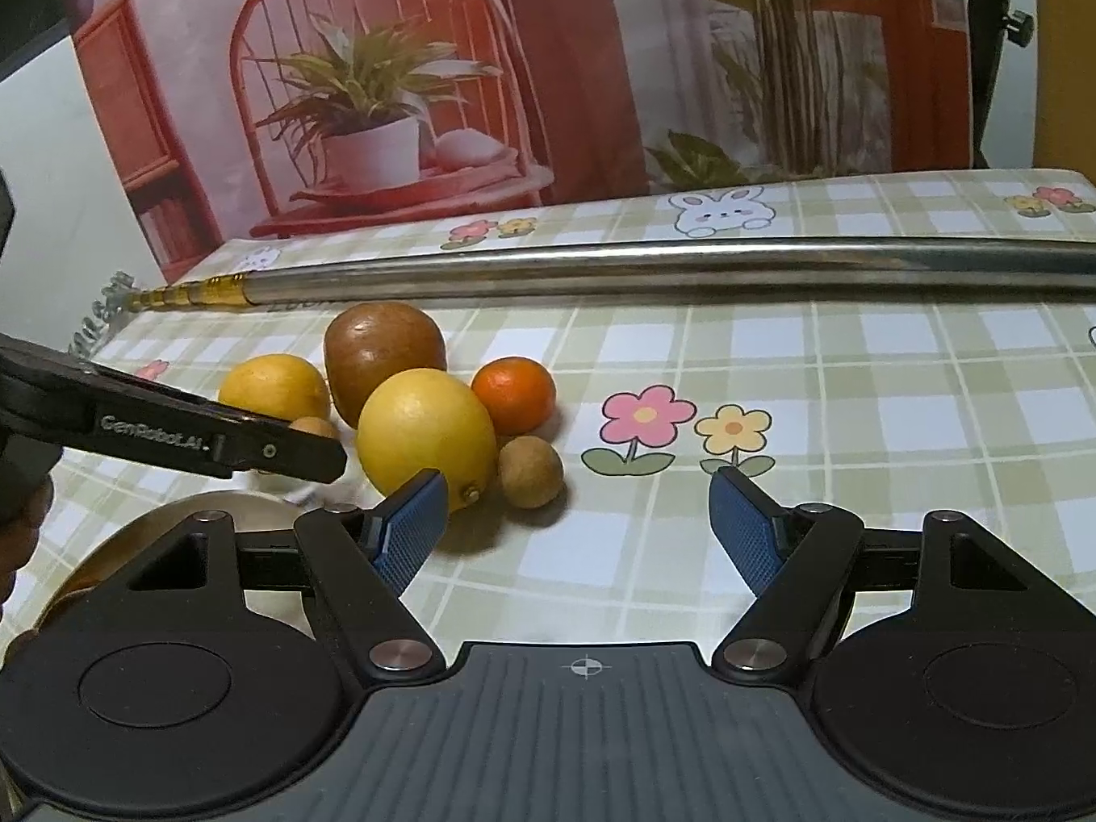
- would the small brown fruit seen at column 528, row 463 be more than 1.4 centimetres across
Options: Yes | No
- Yes
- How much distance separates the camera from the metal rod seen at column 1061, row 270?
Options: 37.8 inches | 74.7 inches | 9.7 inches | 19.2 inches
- 9.7 inches
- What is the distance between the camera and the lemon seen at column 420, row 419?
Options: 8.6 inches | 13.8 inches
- 8.6 inches
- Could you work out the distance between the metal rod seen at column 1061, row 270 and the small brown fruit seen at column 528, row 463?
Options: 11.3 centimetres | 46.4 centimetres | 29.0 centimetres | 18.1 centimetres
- 29.0 centimetres
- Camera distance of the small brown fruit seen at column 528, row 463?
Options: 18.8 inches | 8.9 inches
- 8.9 inches
